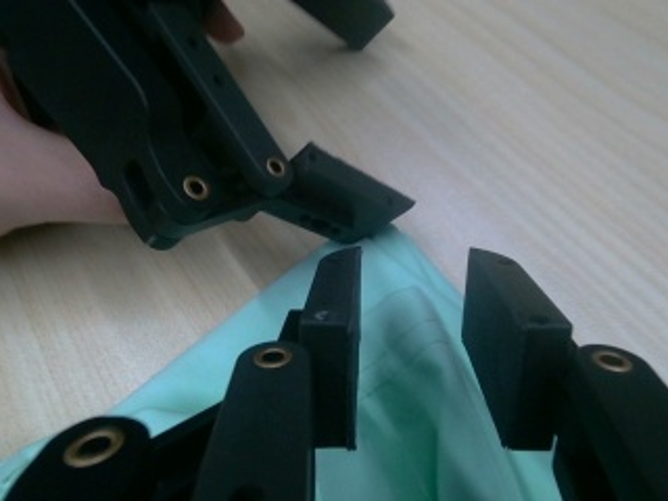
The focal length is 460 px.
the spot at (428, 387) ↔ the spot at (188, 138) distance (cm): 7.6
the spot at (593, 387) range from camera (cm): 5.8
the spot at (547, 397) depth (cm): 6.9
depth of the spot at (428, 387) (cm): 9.9
the spot at (301, 46) depth (from camera) (cm): 20.2
the spot at (324, 63) distance from lens (cm): 19.5
